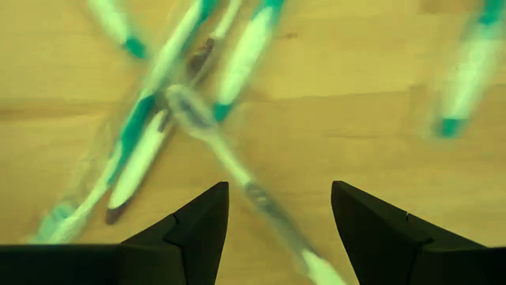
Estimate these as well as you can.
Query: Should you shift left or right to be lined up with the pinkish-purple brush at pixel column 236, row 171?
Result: left
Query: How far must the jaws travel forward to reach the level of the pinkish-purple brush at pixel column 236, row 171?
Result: approximately 4.7cm
